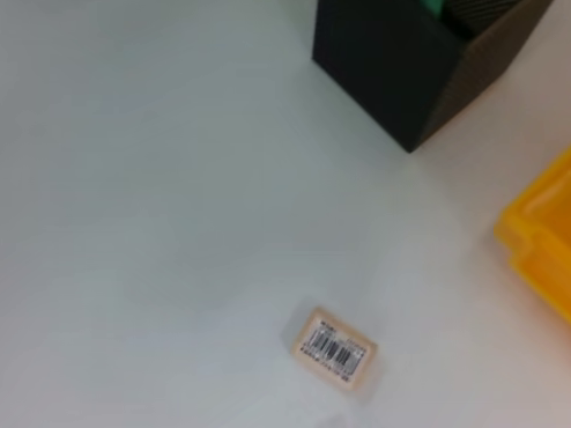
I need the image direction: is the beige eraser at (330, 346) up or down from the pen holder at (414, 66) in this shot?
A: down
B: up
A
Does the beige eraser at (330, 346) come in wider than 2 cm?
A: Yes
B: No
A
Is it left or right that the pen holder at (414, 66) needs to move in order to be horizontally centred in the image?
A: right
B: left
B
